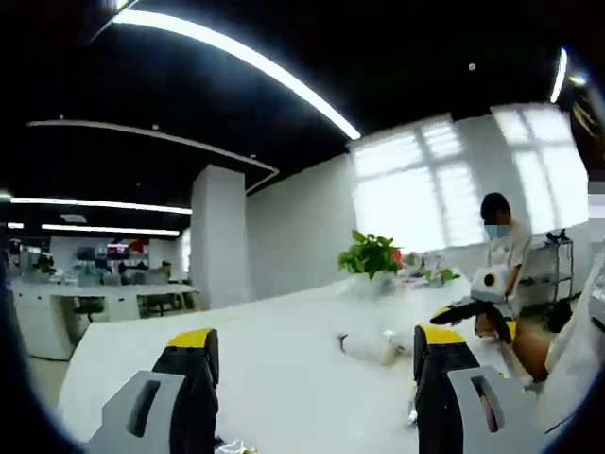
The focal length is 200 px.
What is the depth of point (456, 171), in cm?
195.9
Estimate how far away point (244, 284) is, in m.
3.063
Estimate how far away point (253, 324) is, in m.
0.684
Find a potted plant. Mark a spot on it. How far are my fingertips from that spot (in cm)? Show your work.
Where the fingertips would meet: at (308, 316), depth ≈ 12.4 cm
Potted plant: at (372, 259), depth ≈ 106.0 cm
Forward = object depth - fingertip depth = 106.0 - 12.4 = 93.6 cm
Right of the fingertips ≈ 33.4 cm
Down from the fingertips ≈ 6.1 cm
Distance = √(forward² + right² + down²) = √(93.6² + 33.4² + 6.1²) = 99.6 cm
